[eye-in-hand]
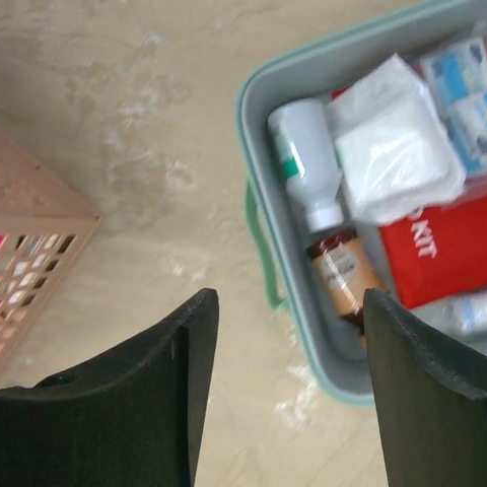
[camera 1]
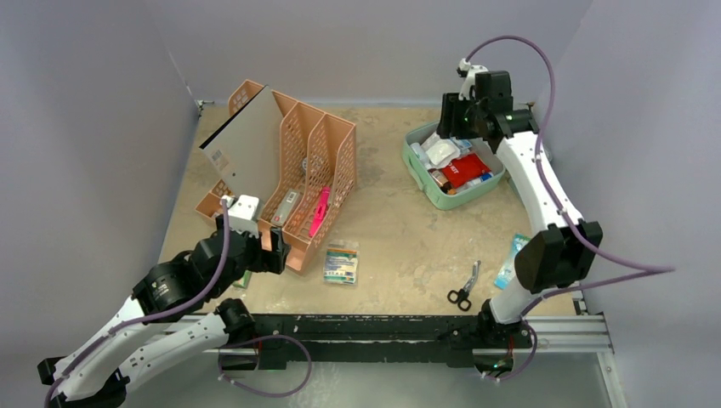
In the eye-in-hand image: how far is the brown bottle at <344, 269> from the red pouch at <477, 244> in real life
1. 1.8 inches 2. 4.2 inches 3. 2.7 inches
2

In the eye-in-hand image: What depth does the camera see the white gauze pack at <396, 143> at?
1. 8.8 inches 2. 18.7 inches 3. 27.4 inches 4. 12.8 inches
4

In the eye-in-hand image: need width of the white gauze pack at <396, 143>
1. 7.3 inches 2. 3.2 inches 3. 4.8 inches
2

